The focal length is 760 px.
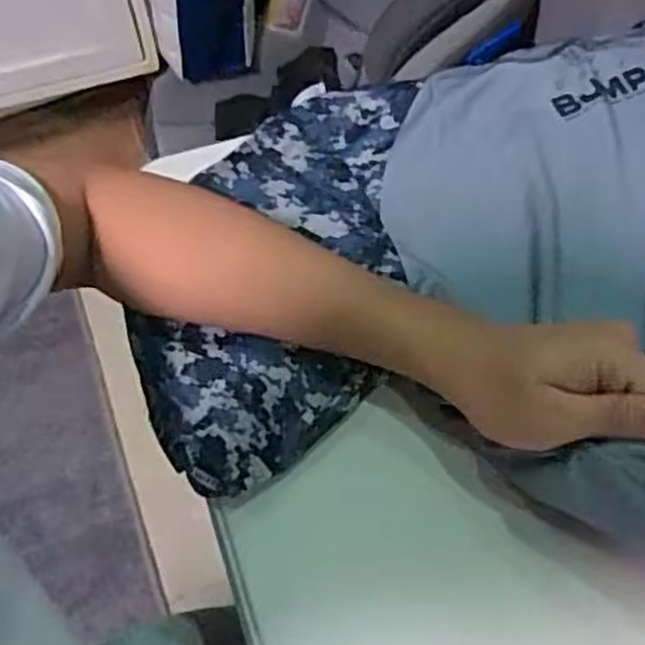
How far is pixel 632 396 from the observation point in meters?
0.330

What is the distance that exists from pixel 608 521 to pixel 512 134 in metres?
0.312

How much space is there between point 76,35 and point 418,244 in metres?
0.911

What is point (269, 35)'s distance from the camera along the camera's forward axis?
4.379 feet

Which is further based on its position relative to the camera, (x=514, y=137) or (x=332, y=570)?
(x=514, y=137)

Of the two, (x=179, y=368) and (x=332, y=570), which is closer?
(x=332, y=570)

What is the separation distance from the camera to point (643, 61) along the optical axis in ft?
1.944

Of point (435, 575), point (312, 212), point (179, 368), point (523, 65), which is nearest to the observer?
point (435, 575)

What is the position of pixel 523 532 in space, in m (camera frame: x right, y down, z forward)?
(0.111, 0.114, 0.414)

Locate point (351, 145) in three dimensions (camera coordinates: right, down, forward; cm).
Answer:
(2.3, -13.0, 55.6)

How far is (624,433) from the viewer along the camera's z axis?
33.1cm

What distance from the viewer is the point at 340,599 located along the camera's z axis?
0.406m

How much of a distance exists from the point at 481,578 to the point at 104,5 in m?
1.070

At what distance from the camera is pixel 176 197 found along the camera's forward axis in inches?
17.74

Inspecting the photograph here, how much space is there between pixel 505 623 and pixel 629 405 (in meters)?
0.142

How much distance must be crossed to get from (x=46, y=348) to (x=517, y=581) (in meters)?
1.087

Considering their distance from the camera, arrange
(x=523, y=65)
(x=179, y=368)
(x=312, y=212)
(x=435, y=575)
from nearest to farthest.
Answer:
(x=435, y=575) → (x=179, y=368) → (x=312, y=212) → (x=523, y=65)

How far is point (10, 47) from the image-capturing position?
1.195 metres

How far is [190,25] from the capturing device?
1211mm

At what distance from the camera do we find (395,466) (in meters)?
0.434

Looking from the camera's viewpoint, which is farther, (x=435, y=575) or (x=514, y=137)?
(x=514, y=137)

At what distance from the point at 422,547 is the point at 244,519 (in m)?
0.098

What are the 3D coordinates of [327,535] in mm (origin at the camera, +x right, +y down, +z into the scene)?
(4, 115, 420)
